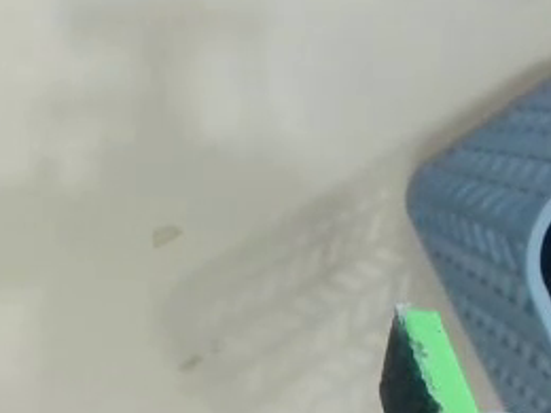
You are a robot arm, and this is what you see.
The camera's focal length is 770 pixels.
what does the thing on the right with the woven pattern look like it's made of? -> It looks like molded plastic.
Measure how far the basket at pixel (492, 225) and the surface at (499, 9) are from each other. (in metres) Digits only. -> 0.131
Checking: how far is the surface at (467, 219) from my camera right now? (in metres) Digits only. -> 0.280
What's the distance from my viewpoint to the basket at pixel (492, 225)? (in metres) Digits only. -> 0.255
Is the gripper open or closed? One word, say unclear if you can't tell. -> Unclear
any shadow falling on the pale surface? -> Yes, there's a patterned shadow on it.
